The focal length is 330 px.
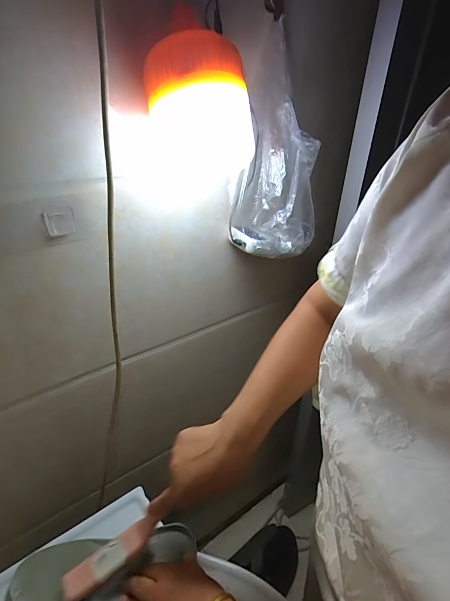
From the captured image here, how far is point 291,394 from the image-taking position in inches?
14.76

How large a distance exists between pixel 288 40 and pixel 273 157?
0.17 meters

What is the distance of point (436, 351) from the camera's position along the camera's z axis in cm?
16.0

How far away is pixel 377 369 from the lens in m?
0.20

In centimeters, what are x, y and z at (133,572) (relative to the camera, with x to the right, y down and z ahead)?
(-11.3, 33.5, 40.5)

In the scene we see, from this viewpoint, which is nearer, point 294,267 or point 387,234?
point 387,234

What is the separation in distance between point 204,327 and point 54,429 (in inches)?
12.11

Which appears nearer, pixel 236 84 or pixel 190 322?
pixel 236 84

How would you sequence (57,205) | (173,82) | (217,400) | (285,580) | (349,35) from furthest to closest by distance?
(285,580) > (217,400) > (349,35) > (57,205) > (173,82)

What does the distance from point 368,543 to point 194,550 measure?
0.34 m

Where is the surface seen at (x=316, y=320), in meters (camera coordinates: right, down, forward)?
(0.107, 0.023, 0.383)

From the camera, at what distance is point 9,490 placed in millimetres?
538

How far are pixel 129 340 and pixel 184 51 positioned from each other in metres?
0.41

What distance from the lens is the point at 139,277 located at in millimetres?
517

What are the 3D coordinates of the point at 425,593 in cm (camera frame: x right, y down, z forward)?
(8.3, 12.1, 13.6)

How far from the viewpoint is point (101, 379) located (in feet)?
1.82

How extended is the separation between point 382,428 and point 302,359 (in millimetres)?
168

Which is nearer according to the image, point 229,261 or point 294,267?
point 229,261

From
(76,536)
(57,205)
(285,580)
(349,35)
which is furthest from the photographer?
(285,580)

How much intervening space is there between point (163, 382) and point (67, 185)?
0.39 m

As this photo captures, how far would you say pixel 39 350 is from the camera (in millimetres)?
482

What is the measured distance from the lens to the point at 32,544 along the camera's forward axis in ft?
1.99

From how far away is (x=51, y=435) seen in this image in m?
0.54
